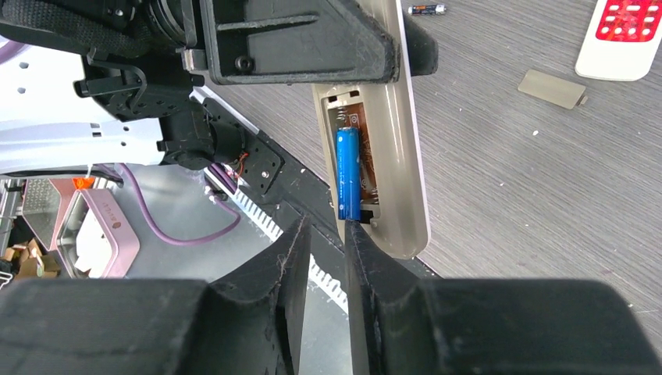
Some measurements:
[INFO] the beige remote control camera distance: 0.14 m
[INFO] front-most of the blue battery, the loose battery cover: The blue battery
